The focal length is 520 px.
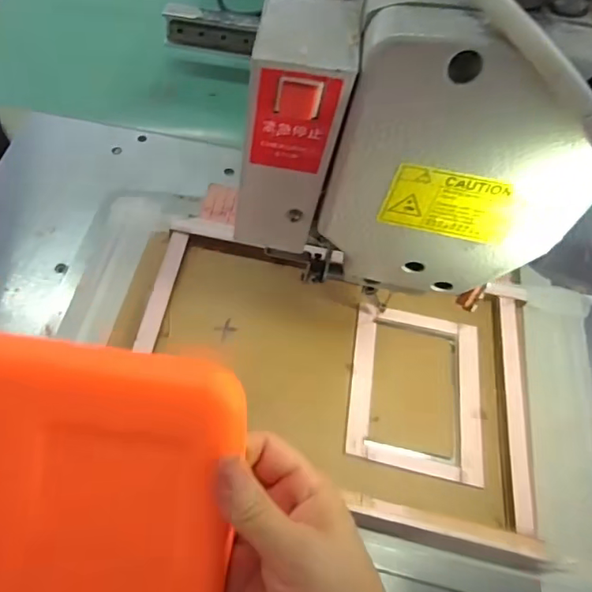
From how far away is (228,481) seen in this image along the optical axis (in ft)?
0.767

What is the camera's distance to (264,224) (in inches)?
11.55

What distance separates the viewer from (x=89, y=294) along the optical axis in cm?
40.4

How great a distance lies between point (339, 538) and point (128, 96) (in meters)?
0.726

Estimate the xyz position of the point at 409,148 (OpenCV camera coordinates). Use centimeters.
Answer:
(4.6, -6.5, 23.5)

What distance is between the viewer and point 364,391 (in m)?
0.402

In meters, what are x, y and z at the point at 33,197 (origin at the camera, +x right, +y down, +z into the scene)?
(-0.246, -0.092, 0.442)

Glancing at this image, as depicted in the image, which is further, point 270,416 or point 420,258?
point 270,416

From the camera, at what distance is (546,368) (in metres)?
0.437

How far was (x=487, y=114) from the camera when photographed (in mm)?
221

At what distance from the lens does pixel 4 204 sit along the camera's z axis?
433 millimetres

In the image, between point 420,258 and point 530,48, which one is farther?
point 420,258

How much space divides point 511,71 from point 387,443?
259 millimetres

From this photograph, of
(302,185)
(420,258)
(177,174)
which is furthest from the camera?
(177,174)

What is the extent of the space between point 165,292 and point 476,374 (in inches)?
9.73

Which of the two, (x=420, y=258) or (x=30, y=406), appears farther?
(x=420, y=258)

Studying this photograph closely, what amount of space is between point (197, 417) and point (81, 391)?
0.056m

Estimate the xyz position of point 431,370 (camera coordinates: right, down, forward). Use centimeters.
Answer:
(9.6, 5.5, 42.1)

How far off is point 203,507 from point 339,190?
164 millimetres

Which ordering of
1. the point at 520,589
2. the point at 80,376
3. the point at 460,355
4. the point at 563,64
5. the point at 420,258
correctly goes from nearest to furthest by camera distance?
the point at 563,64 < the point at 80,376 < the point at 420,258 < the point at 520,589 < the point at 460,355

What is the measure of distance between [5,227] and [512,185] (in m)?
0.396

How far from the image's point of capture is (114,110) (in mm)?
764

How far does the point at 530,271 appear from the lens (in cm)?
48.5
